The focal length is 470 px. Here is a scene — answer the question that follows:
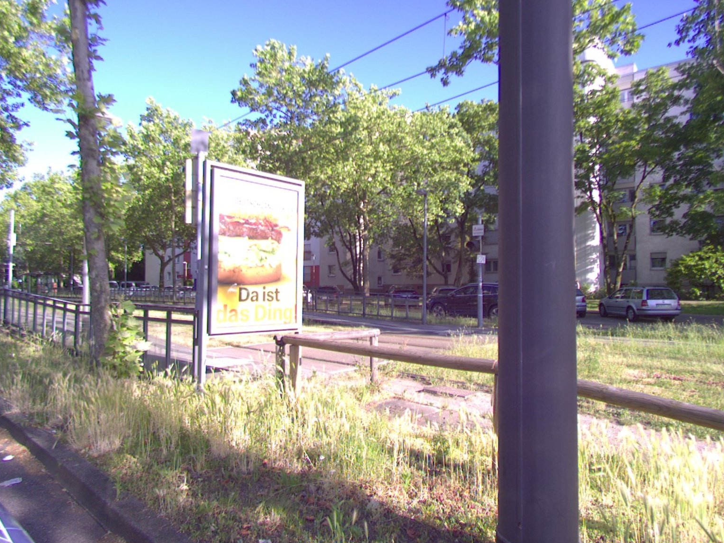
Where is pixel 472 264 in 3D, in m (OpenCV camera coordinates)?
(10.56, -0.62, 45.14)

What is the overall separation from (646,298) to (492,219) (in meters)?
21.4

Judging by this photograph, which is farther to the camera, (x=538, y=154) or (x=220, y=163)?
(x=220, y=163)

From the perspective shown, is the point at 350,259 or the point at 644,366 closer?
the point at 644,366

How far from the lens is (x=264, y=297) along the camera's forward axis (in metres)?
5.86

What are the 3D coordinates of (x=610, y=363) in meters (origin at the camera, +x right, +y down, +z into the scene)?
(4.32, 1.56, 8.18)

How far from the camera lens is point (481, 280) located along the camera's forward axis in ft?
153

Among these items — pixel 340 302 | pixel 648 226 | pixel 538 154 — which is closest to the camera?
pixel 538 154

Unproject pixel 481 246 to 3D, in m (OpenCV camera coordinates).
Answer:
(11.89, -2.41, 46.81)

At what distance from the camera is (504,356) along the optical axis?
860 centimetres

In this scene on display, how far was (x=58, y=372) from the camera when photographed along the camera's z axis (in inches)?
284

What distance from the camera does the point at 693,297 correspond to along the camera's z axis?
32069 millimetres

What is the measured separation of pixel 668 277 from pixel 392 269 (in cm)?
2316

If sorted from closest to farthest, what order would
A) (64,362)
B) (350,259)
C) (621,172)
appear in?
(64,362), (621,172), (350,259)

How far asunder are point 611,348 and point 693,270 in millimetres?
28349

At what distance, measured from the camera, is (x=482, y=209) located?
38376mm

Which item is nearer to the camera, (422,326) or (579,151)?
(579,151)

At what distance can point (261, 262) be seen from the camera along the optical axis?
19.2ft

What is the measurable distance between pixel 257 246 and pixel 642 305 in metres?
18.5

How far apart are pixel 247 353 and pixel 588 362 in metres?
6.37

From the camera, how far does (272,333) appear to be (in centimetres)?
589

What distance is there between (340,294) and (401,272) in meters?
27.5

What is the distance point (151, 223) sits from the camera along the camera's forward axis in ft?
114
